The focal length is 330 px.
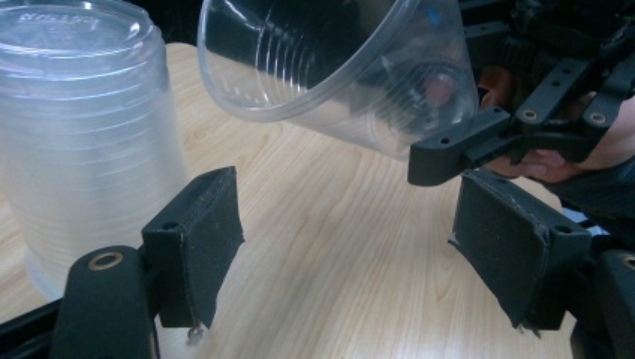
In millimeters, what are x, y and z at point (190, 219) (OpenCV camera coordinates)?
(-28, 9, 73)

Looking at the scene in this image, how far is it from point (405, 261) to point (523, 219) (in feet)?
0.72

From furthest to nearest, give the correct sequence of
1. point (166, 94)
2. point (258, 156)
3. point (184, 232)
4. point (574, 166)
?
point (258, 156), point (574, 166), point (166, 94), point (184, 232)

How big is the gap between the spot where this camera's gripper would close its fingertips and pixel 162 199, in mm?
65

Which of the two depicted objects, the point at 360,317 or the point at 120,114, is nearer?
the point at 120,114

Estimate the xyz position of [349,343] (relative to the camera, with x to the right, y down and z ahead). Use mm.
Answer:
(22, 112, 221)

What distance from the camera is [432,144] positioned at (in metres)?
0.12

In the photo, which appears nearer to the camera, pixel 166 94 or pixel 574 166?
pixel 166 94

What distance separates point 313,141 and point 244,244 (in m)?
0.17

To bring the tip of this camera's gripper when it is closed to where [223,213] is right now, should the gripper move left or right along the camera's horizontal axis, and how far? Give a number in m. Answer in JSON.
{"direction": "left", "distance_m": 0.036}

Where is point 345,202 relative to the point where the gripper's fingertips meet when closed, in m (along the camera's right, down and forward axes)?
(0.018, 0.015, 0.211)

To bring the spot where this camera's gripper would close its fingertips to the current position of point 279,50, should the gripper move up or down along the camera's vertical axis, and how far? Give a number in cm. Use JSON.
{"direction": "up", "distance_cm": 5.5}

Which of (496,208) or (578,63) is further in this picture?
(578,63)

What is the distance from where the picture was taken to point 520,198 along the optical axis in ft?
0.27

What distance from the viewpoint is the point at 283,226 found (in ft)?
0.94

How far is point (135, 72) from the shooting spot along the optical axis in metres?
0.09

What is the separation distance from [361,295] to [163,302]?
0.662 feet

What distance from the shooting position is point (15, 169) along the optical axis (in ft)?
0.31

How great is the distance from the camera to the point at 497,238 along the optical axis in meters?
0.08

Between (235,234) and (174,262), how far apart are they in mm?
35

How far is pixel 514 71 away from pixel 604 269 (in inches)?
5.62

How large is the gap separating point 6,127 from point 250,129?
1.005 ft

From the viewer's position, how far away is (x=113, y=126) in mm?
89

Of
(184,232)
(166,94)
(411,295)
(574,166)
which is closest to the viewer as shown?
(184,232)

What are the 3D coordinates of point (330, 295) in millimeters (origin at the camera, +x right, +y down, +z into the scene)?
(9, 87, 246)

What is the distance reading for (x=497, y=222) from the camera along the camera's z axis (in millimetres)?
83

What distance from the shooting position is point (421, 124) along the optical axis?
0.377 ft
